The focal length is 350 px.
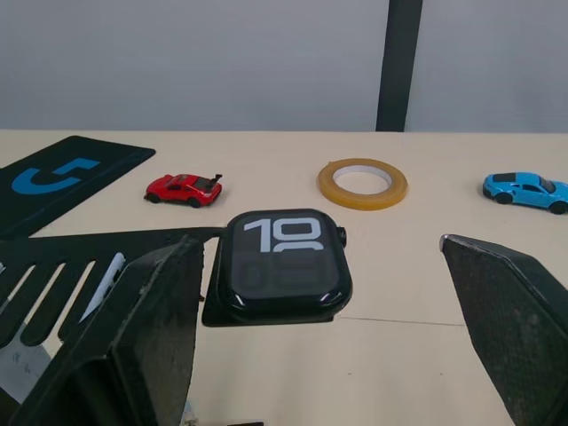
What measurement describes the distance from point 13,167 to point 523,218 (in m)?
0.737

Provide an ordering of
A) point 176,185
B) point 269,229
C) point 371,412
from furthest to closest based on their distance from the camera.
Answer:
point 176,185 → point 371,412 → point 269,229

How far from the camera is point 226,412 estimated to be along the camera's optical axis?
24.0 cm

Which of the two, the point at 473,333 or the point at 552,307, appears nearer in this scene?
the point at 552,307

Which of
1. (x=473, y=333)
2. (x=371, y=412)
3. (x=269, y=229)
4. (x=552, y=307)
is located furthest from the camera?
(x=371, y=412)

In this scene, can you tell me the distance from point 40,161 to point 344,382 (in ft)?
1.937

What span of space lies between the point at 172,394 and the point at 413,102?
2.493ft

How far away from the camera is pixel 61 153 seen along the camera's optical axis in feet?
1.979

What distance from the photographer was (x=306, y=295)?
9.4 cm

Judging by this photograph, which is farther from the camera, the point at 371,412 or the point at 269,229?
the point at 371,412

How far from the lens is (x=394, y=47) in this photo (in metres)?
0.664

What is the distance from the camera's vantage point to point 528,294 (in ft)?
0.216

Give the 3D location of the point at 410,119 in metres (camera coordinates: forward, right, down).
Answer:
(0.740, 0.267, -0.196)

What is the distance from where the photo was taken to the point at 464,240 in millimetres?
94

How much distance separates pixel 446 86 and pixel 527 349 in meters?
0.744

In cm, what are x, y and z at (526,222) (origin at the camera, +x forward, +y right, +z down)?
(39.7, 27.6, 1.1)

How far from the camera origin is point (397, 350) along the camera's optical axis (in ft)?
0.894

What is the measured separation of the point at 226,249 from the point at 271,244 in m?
0.014

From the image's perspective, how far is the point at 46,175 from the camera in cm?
54.1

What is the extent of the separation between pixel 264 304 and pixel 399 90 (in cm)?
70.9

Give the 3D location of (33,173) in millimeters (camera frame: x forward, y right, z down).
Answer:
(548, -392, -61)

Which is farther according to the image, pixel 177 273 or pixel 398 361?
pixel 398 361

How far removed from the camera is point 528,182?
0.416 meters
